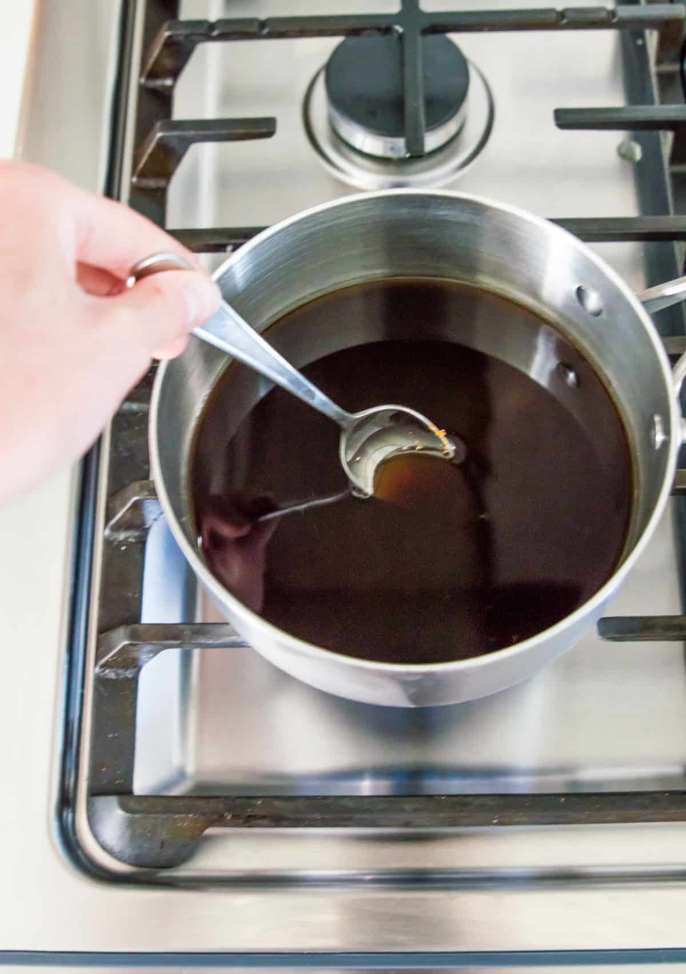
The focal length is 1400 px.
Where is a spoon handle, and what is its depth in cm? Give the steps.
Position in the image: (245, 343)
Endpoints: (138, 261), (349, 425)
Size in pixels = sqrt((349 - 138)^2 + (425 - 261)^2) = 267 px
Real size: about 9.4 cm
Distance from the camera = focal length * real size / size in pixels = 1400 * 9.4 / 267 = 49.3 cm
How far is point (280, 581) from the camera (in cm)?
50.9
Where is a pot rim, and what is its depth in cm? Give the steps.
Position in the image: (486, 656)
Endpoints: (218, 598), (650, 318)
Size in pixels = sqrt((650 - 218)^2 + (598 - 318)^2) = 515 px
Real size: about 16.1 cm
Distance from the camera = focal length * real size / size in pixels = 1400 * 16.1 / 515 = 43.8 cm
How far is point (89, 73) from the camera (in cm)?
58.4
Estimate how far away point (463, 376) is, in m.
0.554
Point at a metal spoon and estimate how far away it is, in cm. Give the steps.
Position in the image: (354, 429)
Endpoints: (135, 265), (450, 458)
Size in pixels = sqrt((450 - 135)^2 + (458 - 265)^2) = 369 px
Real size: about 14.1 cm
Distance from the camera = focal length * real size / size in pixels = 1400 * 14.1 / 369 = 53.5 cm
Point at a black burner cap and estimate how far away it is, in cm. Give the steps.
Position in the image: (382, 82)
Endpoints: (326, 83), (468, 81)
Size in pixels = sqrt((468 - 326)^2 + (83 - 81)^2) = 142 px
Real size: about 5.8 cm
Distance from the camera = focal length * real size / size in pixels = 1400 * 5.8 / 142 = 57.2 cm
